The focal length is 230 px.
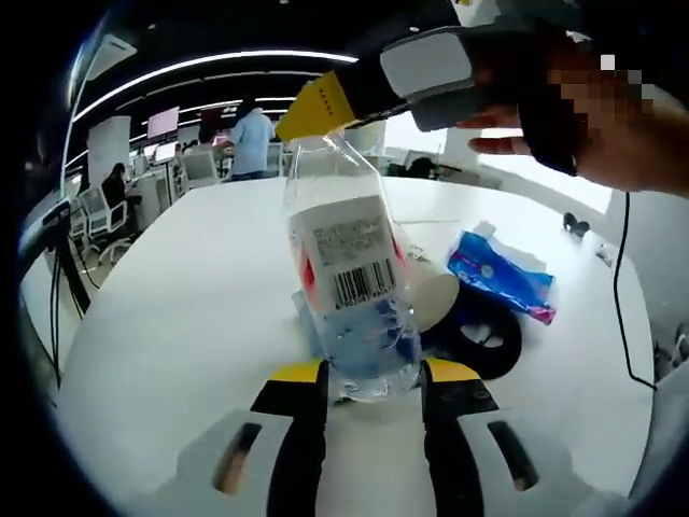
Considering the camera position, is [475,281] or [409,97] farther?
[475,281]

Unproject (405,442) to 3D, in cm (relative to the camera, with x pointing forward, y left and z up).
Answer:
(11.0, -2.4, -11.0)

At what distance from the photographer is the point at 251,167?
81.89 inches

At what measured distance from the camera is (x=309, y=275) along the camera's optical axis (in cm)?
9.7

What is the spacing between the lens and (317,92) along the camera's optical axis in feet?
0.240

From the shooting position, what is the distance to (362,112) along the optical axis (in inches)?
2.94

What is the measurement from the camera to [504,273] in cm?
22.2

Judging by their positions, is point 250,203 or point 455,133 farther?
point 455,133

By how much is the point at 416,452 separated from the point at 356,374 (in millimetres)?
70

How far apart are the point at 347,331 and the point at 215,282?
20.9cm

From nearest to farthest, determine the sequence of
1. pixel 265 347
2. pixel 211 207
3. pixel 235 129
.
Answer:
pixel 265 347 → pixel 211 207 → pixel 235 129

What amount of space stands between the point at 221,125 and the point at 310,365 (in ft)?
11.153

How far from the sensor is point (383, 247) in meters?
0.098

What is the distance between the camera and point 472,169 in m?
2.586

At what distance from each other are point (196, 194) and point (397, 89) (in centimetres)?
81.6

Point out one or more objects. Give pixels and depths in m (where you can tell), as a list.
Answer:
- tabletop (193, 313): 0.176 m
- clear bottle (349, 287)

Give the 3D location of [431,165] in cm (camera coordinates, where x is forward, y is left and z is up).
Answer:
(244.8, -76.2, 118.9)

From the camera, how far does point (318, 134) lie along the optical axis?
87 mm
